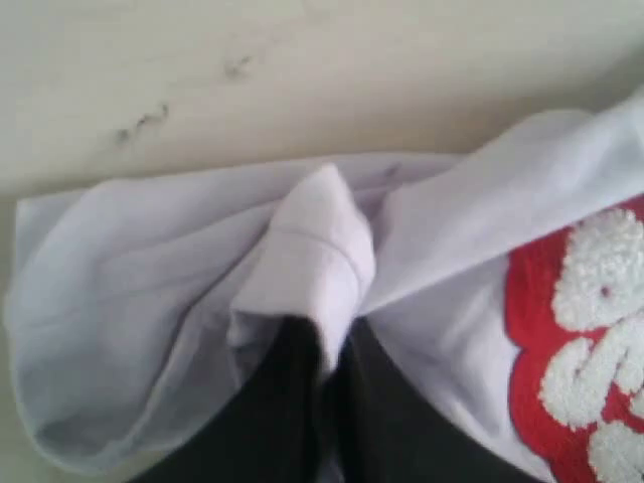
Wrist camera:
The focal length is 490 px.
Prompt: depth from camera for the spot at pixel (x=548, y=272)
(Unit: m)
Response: 0.140 meters from the camera.

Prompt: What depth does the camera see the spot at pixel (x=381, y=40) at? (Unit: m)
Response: About 0.119 meters from the camera.

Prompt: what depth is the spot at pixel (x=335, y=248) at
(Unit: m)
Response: I'd estimate 0.112 meters.

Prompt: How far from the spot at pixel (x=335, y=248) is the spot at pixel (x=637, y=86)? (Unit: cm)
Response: It's about 9.9 centimeters.

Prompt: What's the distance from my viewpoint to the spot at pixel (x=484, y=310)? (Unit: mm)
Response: Roughly 137 millimeters.

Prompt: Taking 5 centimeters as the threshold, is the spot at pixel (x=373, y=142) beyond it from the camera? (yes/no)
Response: yes

